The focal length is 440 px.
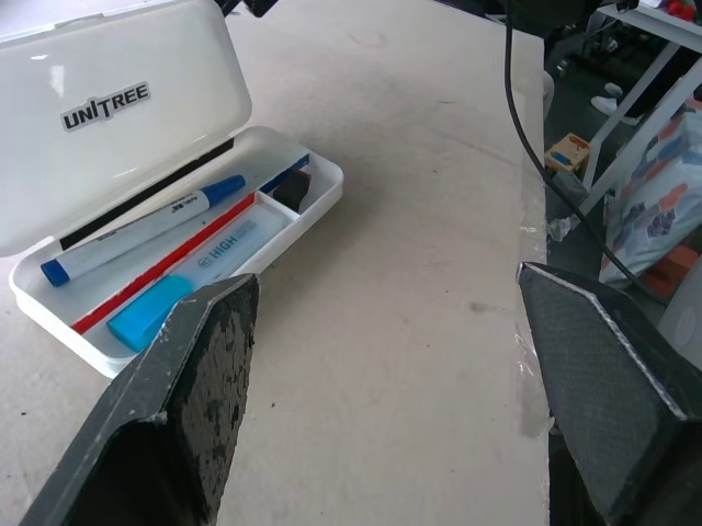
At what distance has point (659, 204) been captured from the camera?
1.139 meters

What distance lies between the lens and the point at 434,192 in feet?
1.104

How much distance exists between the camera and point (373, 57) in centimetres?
45.8

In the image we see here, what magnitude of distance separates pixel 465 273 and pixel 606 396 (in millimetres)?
222

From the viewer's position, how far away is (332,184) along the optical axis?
30.8 centimetres

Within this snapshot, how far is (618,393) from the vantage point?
6.6 centimetres

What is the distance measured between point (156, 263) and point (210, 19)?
160 mm

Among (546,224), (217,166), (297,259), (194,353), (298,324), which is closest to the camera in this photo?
(194,353)

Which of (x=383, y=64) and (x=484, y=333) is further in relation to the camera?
(x=383, y=64)

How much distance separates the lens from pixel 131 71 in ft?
0.773

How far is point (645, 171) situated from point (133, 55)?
1.455 m

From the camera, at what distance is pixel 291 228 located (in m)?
0.263

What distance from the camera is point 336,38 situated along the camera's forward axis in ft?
1.525

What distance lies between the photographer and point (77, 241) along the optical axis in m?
0.226

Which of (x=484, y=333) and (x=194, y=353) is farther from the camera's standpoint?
(x=484, y=333)

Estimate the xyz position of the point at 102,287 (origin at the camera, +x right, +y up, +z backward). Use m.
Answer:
(-0.127, -0.013, -0.219)

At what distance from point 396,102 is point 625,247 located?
1.074 meters

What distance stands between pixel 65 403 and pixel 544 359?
0.191 metres

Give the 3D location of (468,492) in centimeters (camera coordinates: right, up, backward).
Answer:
(5.3, -10.5, -19.6)

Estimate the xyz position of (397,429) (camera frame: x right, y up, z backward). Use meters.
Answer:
(0.022, -0.080, -0.208)

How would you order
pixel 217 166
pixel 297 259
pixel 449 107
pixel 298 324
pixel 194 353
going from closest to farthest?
pixel 194 353 → pixel 298 324 → pixel 297 259 → pixel 217 166 → pixel 449 107

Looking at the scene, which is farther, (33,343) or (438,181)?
(438,181)

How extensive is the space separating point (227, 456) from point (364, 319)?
0.171 meters
